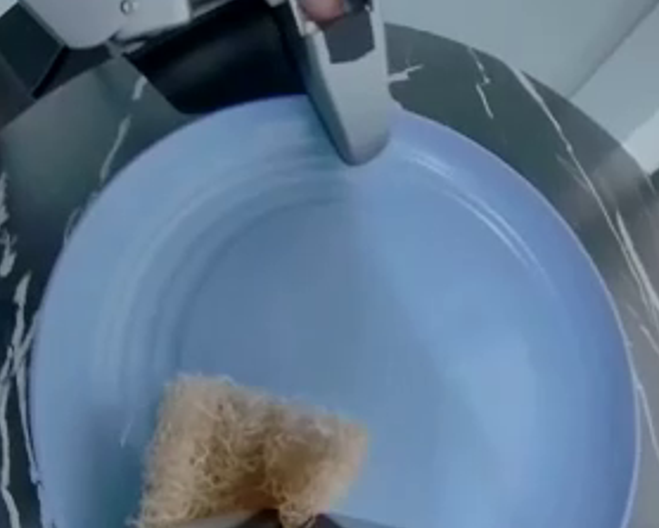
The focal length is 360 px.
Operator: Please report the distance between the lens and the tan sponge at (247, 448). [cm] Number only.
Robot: 9.8
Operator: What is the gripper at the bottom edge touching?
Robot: It appears to be holding a tan, fibrous scrubbing pad.
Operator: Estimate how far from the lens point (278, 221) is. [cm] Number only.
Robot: 16.3
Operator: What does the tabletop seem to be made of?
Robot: Dark marble or a marble-look material
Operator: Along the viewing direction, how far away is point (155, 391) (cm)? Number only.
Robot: 11.4
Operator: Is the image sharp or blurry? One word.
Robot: Blurry
